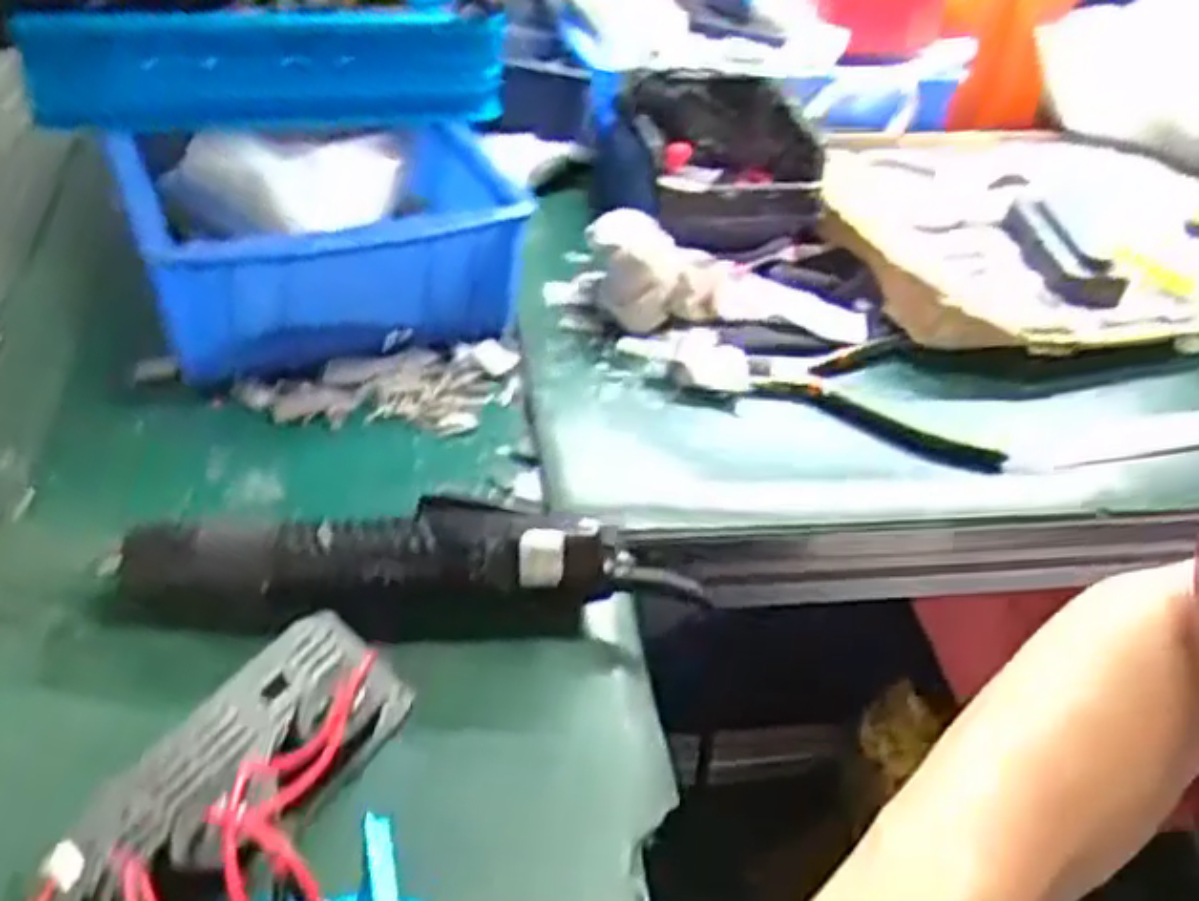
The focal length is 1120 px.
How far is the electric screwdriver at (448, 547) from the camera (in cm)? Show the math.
Opposite edges: (115, 573), (696, 581)
Real span across the view ≈ 24.7 cm
Span in the image = √((696 − 115)² + (581 − 573)²) = 581 px
Distance from the camera = focal length × real span ÷ span in the image = 1120 × 24.7 ÷ 581 = 47.6 cm
